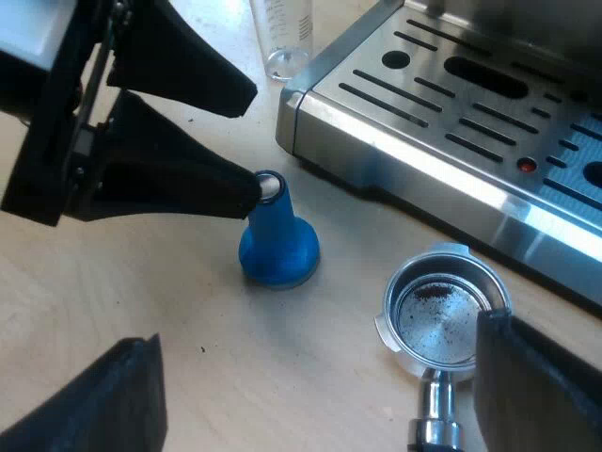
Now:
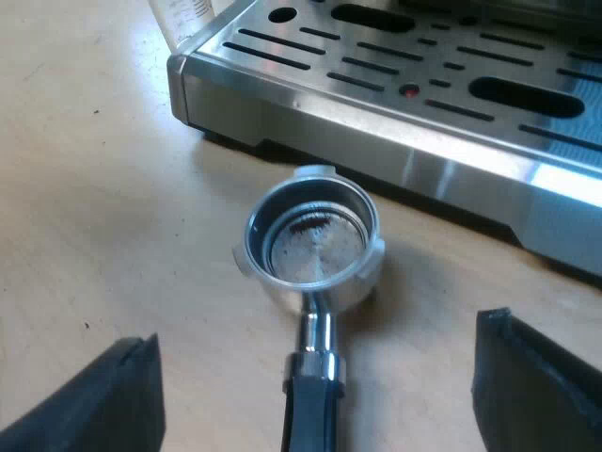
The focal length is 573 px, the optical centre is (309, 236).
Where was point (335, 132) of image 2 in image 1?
[450, 195]
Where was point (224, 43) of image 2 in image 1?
[339, 84]
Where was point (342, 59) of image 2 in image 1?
[460, 121]
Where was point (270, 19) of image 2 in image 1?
[383, 62]
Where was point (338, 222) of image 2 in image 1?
[460, 294]
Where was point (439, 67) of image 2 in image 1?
[554, 144]
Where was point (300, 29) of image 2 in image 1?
[415, 79]
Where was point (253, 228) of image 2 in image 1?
[391, 299]
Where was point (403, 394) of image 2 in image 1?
out of view
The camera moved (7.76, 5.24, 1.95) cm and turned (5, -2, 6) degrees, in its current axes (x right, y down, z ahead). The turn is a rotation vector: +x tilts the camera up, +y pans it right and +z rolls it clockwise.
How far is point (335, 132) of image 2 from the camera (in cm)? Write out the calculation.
In image 1: (450, 195)
Lens distortion: small
Corrected for the turn = (450, 195) rotated by (-5, 2, -6) degrees = (468, 229)
Disparity in x = 468 − 335 = 133 px
Pixels from centre = 468 − 309 = 159 px
Depth = (focal length × move right − pixels from centre × move ahead) / disparity = (573 × 7.76 − 159 × 1.95) / 133 = (4446.48 − 310.05) / 133 = 4136.43 / 133 = 31.1 cm
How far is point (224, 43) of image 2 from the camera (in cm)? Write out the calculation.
In image 1: (339, 84)
Lens distortion: small
Corrected for the turn = (339, 84) rotated by (-5, 2, -6) degrees = (345, 133)
Disparity in x = 345 − 224 = 121 px
Pixels from centre = 345 − 309 = 36 px
Depth = (focal length × move right − pixels from centre × move ahead) / disparity = (573 × 7.76 − 36 × 1.95) / 121 = (4446.48 − 70.2) / 121 = 4376.28 / 121 = 36.2 cm
